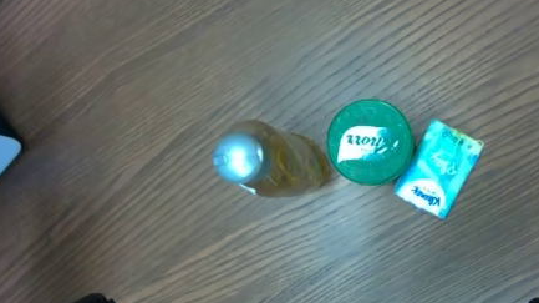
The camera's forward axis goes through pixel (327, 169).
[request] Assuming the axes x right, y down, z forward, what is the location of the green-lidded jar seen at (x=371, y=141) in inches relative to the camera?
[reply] (1.3, -0.8, 11.8)
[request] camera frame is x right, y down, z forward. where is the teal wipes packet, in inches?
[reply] (3.5, 0.6, 13.8)
